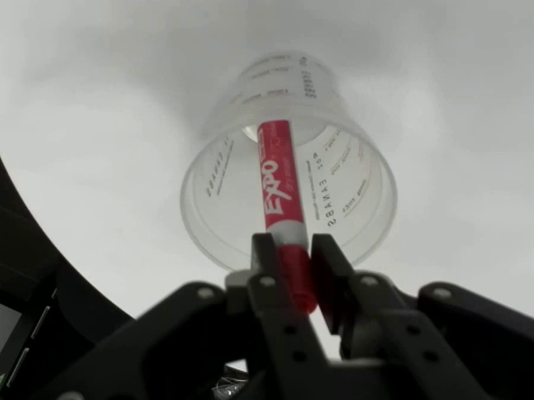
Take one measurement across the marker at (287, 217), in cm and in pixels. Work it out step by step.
Real size ≈ 1.6 cm
Endpoints: (265, 221), (303, 215)
Apparent size = sqrt((303 - 265)^2 + (221 - 215)^2) = 38 px
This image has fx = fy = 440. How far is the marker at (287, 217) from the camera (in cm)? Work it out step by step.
Depth = focal length * real size / apparent size = 440 * 1.6 / 38 = 18.5 cm
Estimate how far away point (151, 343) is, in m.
0.098
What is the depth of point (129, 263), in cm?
38.4
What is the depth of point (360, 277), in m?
0.128
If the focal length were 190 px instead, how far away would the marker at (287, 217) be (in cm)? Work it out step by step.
Depth = focal length * real size / apparent size = 190 * 1.6 / 38 = 8.0 cm
